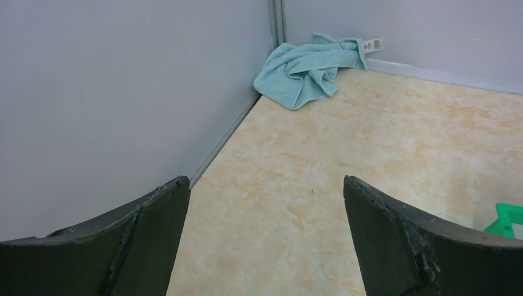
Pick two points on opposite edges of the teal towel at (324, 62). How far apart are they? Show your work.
True span ≈ 27.9 cm
Endpoints: (256, 89), (363, 48)
Apparent span = √((363 - 256)² + (89 - 48)²) = 115 px
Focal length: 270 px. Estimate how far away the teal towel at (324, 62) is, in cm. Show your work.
Depth = focal length × true span / apparent span = 270 × 27.9 / 115 = 65.5 cm
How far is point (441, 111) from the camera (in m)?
0.549
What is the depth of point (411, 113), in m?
0.557
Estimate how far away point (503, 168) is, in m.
0.449
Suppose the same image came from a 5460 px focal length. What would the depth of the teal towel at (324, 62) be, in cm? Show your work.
Depth = focal length × true span / apparent span = 5460 × 27.9 / 115 = 1324.6 cm
